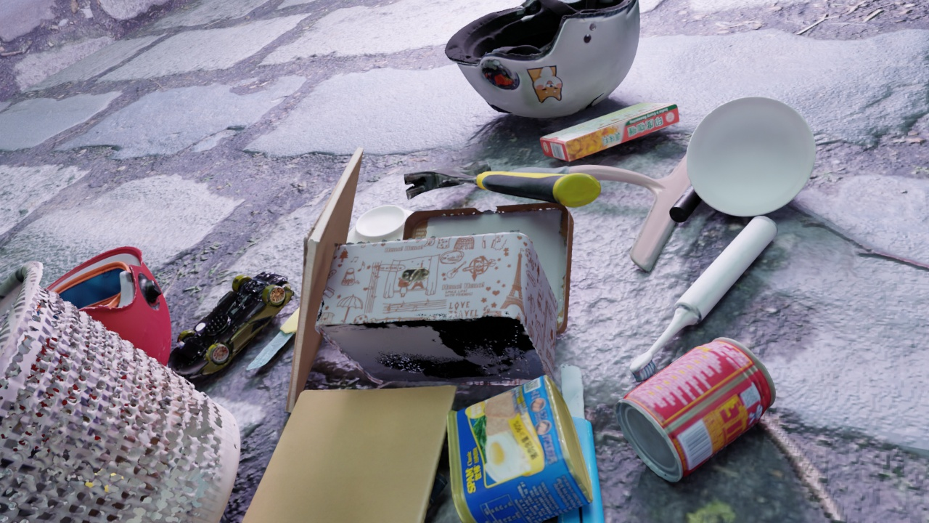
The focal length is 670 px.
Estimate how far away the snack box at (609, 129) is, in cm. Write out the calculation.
Edges: (544, 153), (677, 107)
Physical span parallel to the image plane: about 17.7 cm
Apparent span = sqrt((677 - 544)^2 + (153 - 107)^2) = 141 px
Depth = focal length * physical span / apparent span = 670 * 17.7 / 141 = 84.1 cm
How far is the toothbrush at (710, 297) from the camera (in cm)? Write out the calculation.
Edges: (771, 218), (633, 374)
Physical span parallel to the image plane: about 18.3 cm
Apparent span = sqrt((771 - 633)^2 + (374 - 218)^2) = 208 px
Depth = focal length * physical span / apparent span = 670 * 18.3 / 208 = 58.9 cm
